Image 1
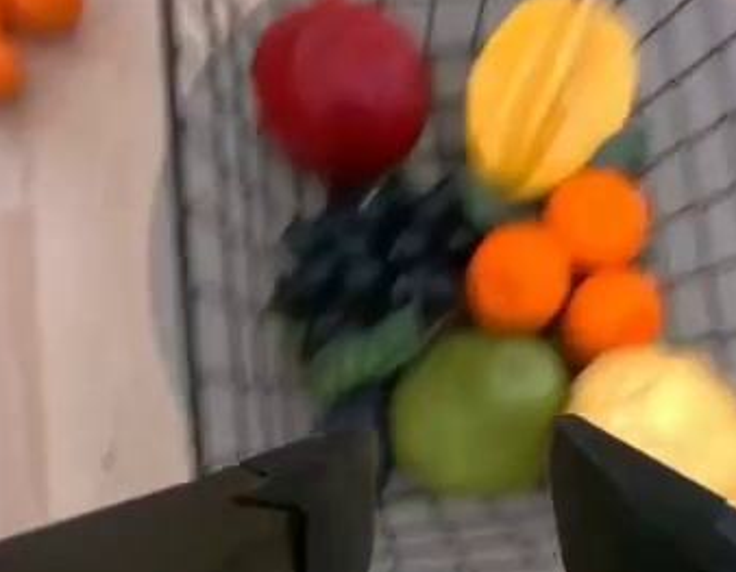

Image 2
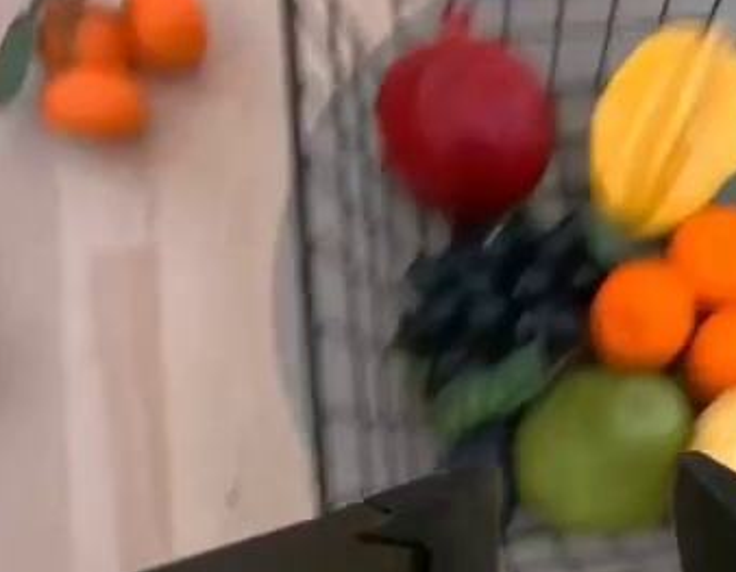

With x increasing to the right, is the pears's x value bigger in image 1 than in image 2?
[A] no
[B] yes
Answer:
A
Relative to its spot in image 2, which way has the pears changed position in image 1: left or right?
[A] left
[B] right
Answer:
A
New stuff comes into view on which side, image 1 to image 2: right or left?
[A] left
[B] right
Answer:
A
